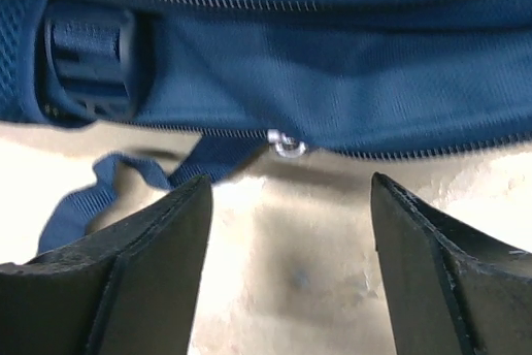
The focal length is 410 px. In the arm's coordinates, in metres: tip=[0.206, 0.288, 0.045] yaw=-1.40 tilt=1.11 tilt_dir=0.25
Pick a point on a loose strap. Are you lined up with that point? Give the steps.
Loose strap: at (90, 196)
Going straight down, the gripper lands at: (303, 192)
Offset right in the picture ~ -0.100 m
Offset up in the picture ~ -0.001 m
Picture right, in the arm's axes = (cos(yaw), sin(yaw)) = (cos(-1.40), sin(-1.40)) = (0.170, -0.985)
Picture up, in the arm's axes = (-sin(yaw), cos(yaw)) = (0.985, 0.170)
Move = offset right * picture right + offset up * picture up = -0.100 * (0.170, -0.985) + (-0.001) * (0.985, 0.170) = (-0.018, 0.098) m
New position = tip + move = (0.206, 0.288) + (-0.018, 0.098) = (0.188, 0.386) m
Distance to move = sqrt((-0.018)**2 + 0.098**2) = 0.100 m
Lined up (within 0.02 m)? 0.100 >= 0.02, so no
